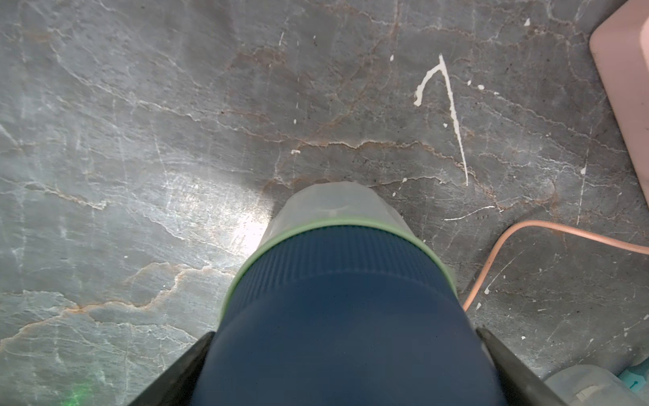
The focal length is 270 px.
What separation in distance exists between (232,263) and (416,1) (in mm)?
161

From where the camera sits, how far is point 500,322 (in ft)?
0.633

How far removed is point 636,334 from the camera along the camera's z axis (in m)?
0.207

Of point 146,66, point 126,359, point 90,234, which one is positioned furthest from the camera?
point 126,359

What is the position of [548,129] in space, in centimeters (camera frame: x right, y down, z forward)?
(12.9, -4.0, 14.3)

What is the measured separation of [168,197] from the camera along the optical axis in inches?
5.86

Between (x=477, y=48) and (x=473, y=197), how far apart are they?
0.250 feet

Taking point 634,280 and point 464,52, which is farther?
point 634,280

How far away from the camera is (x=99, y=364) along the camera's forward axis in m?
0.185

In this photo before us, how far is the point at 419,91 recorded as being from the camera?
0.134 meters

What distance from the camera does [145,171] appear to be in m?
0.143

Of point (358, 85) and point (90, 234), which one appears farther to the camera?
point (90, 234)

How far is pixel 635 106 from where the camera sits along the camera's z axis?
125 mm

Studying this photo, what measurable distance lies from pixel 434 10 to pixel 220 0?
9.7 cm

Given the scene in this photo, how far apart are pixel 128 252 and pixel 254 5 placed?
137 millimetres

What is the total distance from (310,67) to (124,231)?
12.8cm

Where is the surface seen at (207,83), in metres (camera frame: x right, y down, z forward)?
(-0.054, -0.053, 0.130)

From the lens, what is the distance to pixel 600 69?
0.129 metres

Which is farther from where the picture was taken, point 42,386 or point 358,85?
point 42,386

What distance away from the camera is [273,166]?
0.476ft

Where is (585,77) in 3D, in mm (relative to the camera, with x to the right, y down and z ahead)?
(144, -65, 134)

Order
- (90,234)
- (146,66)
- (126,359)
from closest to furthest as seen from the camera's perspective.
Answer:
(146,66)
(90,234)
(126,359)

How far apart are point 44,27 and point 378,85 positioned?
14.6 centimetres
